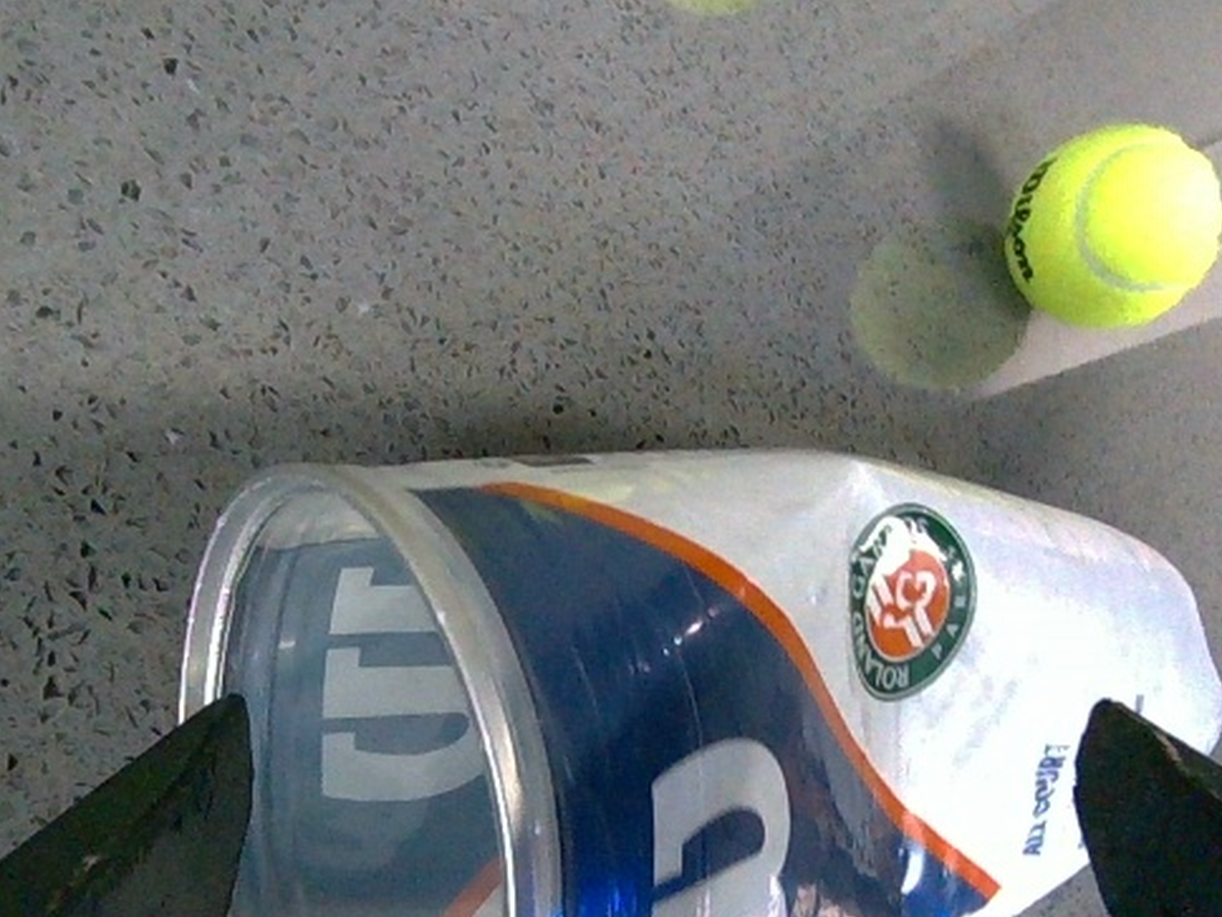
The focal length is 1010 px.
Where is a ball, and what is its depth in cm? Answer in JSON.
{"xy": [1114, 223], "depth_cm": 32.7}
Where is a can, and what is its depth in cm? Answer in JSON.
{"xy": [655, 754], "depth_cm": 10.7}
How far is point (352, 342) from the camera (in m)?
0.177
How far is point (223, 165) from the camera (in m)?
0.169
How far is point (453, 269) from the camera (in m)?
0.197
